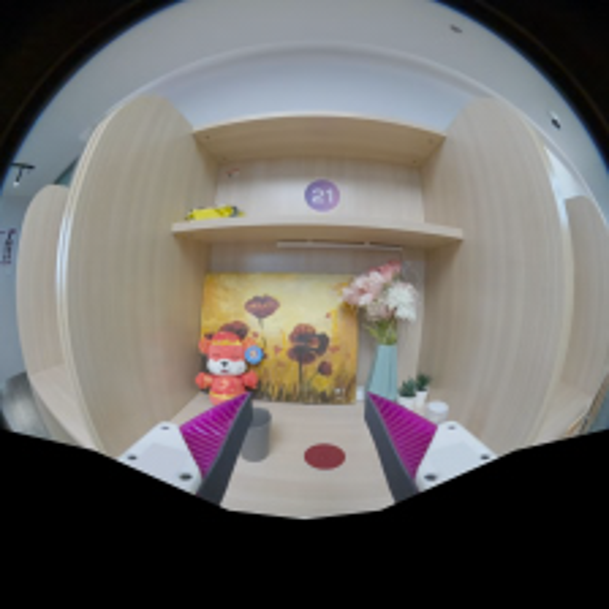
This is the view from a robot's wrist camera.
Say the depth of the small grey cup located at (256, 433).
39.1 centimeters.
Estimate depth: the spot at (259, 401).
69.7 centimeters.
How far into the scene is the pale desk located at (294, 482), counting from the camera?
35.5 centimeters.
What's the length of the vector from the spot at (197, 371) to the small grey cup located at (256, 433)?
41.2 centimeters.
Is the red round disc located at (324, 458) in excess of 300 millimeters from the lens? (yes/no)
Yes.
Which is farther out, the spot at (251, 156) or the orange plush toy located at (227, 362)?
The spot at (251, 156).
